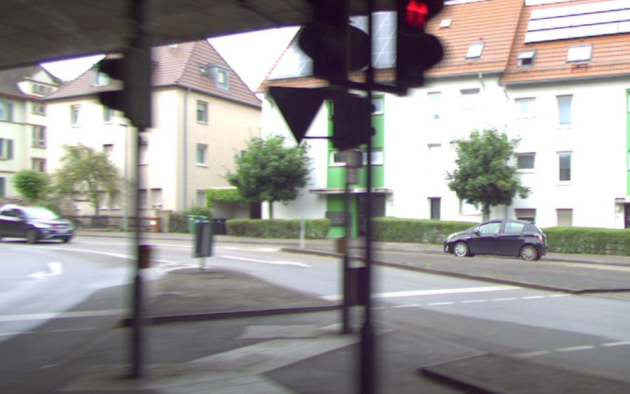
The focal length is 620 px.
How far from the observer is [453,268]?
1464 cm

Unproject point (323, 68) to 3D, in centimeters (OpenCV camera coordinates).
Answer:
(5, -66, 337)

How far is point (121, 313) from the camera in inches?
367

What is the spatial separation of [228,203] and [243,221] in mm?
7696

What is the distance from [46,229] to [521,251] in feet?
66.0

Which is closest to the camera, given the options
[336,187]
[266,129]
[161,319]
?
[161,319]

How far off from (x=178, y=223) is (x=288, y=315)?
98.6ft

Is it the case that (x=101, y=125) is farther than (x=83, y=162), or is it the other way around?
(x=101, y=125)

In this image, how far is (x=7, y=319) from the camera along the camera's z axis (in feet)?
29.4

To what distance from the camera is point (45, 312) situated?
9.51m

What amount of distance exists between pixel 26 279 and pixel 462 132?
75.7 feet

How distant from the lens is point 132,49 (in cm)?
563

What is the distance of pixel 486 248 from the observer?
22120mm

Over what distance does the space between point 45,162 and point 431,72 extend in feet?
160

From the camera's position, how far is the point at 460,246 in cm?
2247

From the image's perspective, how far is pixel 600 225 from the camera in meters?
25.7

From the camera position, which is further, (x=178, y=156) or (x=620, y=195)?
(x=178, y=156)

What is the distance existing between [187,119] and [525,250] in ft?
89.6

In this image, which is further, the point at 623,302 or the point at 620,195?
the point at 620,195

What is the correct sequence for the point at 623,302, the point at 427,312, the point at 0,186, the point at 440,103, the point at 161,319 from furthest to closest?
the point at 0,186 → the point at 440,103 → the point at 623,302 → the point at 427,312 → the point at 161,319

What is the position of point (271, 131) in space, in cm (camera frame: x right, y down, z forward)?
(-231, -352, 3583)

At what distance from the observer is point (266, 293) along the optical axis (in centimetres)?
1029

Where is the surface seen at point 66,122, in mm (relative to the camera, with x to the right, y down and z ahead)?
(-17320, -5018, 47312)
